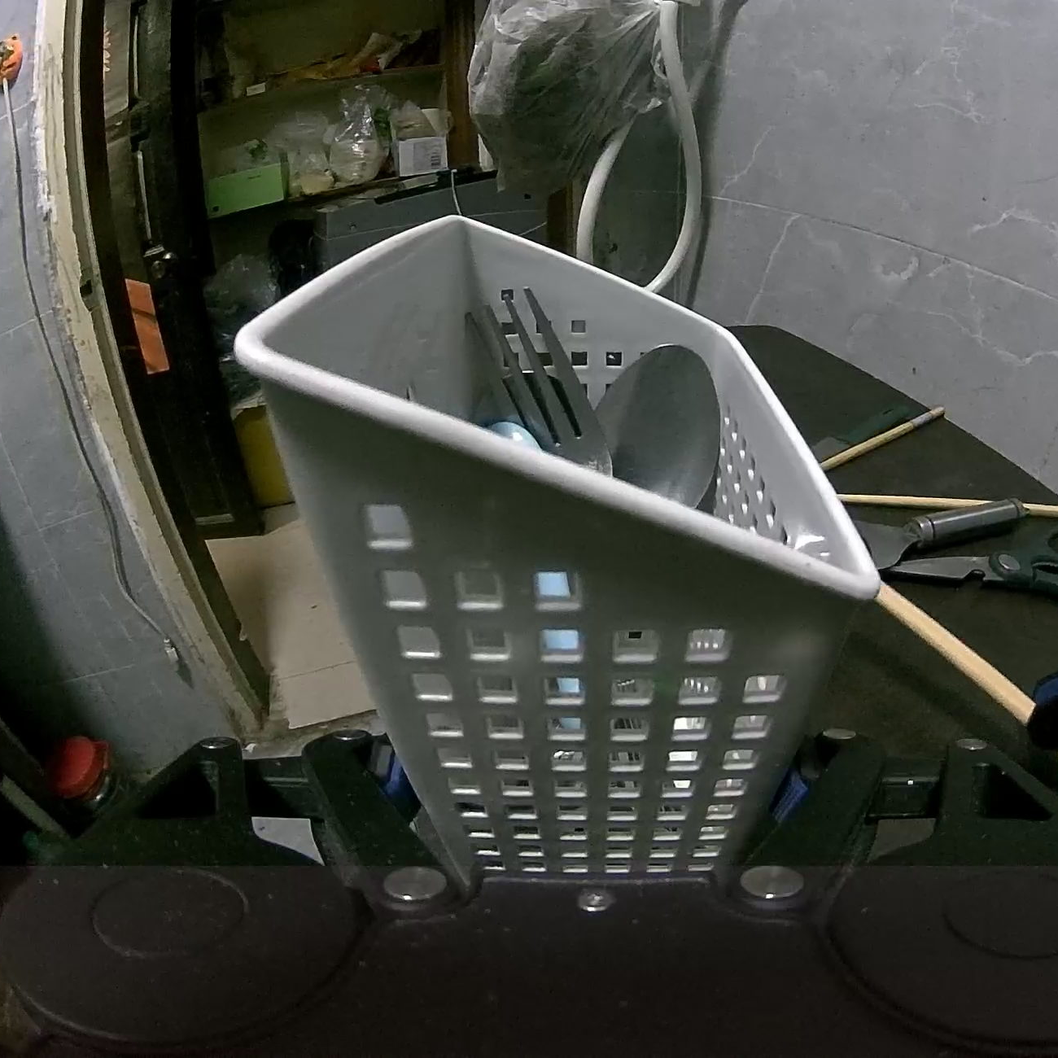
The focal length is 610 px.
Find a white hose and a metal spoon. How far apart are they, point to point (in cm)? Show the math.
White hose: pixel (679, 97), depth ≈ 55.4 cm
Metal spoon: pixel (657, 413), depth ≈ 14.9 cm
Gap in the image plane ≈ 50.9 cm
Depth gap = 55.4 - 14.9 = 40.5 cm
Straight-line distance = sqrt(gap in the image plane^2 + depth gap^2) = sqrt(50.9^2 + 40.5^2) = 65.0 cm
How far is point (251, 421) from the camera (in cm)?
144.2
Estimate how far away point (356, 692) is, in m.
1.19
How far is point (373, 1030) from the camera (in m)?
0.04
